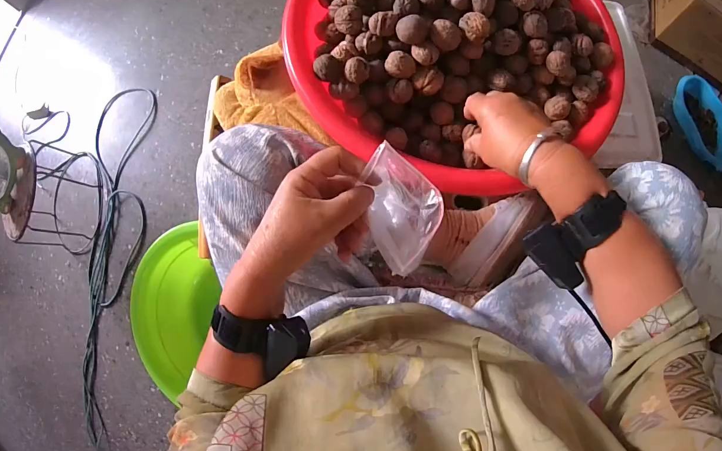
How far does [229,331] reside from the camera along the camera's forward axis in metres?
0.30

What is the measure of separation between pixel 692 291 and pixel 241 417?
2.495ft

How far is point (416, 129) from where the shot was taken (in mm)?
461

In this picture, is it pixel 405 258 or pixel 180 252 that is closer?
pixel 405 258

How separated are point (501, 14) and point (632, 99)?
0.39 metres

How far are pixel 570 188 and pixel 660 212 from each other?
0.402ft

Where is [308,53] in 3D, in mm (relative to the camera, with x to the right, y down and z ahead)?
(-73, -218, 427)

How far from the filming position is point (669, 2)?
70.4cm

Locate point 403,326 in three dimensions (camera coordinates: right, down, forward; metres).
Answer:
(0.041, 0.103, 0.358)

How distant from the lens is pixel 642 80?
1.711 feet

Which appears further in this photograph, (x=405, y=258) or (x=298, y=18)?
(x=298, y=18)

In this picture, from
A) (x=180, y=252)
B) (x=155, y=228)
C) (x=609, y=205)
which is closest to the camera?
(x=609, y=205)

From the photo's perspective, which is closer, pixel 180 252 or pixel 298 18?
pixel 298 18

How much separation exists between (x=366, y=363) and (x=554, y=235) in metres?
0.20

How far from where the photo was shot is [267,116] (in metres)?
0.55

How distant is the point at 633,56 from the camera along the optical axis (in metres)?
0.53

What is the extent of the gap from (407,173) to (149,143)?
1.04m

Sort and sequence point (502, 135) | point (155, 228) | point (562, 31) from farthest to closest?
point (155, 228) → point (562, 31) → point (502, 135)

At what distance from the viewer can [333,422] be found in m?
0.23

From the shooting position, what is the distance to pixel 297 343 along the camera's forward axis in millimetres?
294

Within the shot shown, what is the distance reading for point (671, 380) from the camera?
0.629ft

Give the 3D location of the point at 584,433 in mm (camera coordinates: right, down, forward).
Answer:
(166, 169, 211)

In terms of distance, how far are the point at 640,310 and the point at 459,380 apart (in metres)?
0.18
